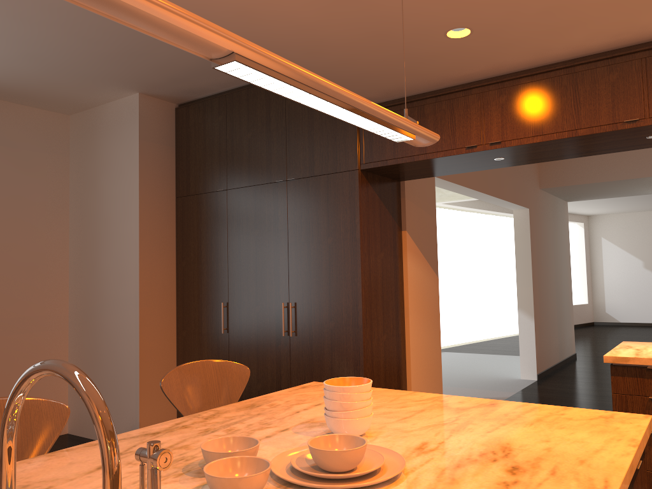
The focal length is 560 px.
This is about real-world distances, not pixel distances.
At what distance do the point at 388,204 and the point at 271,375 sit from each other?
5.24 feet

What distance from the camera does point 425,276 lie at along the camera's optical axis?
4718mm

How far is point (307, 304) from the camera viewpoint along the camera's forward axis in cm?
421

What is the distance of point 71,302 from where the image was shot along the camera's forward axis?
5280mm

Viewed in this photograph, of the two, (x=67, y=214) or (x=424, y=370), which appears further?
(x=67, y=214)

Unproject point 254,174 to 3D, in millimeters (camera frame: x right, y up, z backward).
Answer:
(-579, 568, -4561)

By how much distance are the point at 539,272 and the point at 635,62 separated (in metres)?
5.07

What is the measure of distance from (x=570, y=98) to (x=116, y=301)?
3849mm

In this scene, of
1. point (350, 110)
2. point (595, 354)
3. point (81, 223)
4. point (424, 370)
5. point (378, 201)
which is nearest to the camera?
point (350, 110)

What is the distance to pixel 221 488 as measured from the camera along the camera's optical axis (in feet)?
3.59

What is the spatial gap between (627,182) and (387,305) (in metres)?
5.13

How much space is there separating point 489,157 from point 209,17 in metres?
2.00

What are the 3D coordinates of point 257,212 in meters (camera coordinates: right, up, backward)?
(-0.55, 0.26, -4.53)

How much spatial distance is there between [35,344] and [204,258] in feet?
5.72

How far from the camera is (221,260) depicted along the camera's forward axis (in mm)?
4733

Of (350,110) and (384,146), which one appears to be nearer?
(350,110)

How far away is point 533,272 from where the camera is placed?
7521mm

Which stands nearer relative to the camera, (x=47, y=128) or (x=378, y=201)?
(x=378, y=201)

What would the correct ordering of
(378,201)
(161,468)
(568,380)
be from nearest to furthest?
(161,468)
(378,201)
(568,380)

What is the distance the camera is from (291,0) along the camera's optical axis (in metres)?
2.50

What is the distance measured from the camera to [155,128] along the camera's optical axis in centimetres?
496

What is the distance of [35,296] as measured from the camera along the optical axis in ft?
16.6

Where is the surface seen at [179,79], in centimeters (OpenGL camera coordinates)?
(-117, 133, -454)
